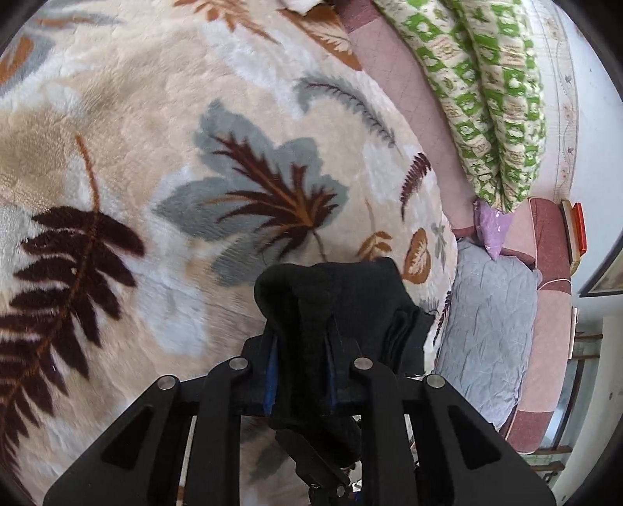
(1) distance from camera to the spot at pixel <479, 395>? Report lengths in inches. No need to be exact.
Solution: 18in
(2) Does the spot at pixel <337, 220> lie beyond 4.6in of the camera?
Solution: yes
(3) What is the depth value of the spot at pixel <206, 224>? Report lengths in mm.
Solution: 129mm
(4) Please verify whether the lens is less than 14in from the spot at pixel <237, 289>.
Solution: yes
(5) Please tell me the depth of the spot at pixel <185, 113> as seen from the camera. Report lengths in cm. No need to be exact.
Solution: 11cm
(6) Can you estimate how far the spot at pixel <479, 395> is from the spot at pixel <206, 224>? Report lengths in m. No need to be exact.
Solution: 0.79m
